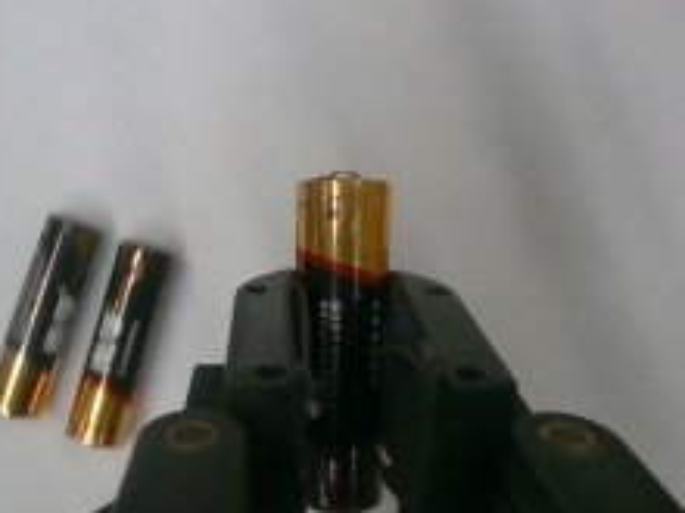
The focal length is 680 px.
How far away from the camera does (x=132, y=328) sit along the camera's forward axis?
0.506 feet

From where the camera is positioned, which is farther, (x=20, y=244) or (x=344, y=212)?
(x=20, y=244)

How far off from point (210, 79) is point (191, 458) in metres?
0.14

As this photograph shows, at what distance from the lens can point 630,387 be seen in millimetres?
184

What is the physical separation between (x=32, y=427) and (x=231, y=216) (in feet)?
0.24

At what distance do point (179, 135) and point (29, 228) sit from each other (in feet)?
0.15

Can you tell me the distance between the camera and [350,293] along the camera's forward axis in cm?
8.9

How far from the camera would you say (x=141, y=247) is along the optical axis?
158mm

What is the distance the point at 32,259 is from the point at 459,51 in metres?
0.12

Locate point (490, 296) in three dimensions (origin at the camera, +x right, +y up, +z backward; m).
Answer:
(0.038, -0.011, -0.182)

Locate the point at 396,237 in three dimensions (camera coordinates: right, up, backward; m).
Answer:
(0.014, 0.005, -0.181)

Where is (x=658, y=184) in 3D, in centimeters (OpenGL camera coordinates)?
(8.4, 1.9, -19.3)

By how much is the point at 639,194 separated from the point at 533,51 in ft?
0.16

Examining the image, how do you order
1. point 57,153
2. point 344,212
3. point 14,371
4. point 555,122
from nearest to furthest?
1. point 344,212
2. point 14,371
3. point 57,153
4. point 555,122

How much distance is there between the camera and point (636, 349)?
186 mm

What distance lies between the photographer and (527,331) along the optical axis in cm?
18.2

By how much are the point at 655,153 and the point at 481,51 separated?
0.06 metres

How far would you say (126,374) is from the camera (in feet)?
0.51

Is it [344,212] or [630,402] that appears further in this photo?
[630,402]

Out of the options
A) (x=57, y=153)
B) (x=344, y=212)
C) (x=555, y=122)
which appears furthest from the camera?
(x=555, y=122)

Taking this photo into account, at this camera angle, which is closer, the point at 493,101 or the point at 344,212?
the point at 344,212

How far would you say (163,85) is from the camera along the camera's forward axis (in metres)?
0.18

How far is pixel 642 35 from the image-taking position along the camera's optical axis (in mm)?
198
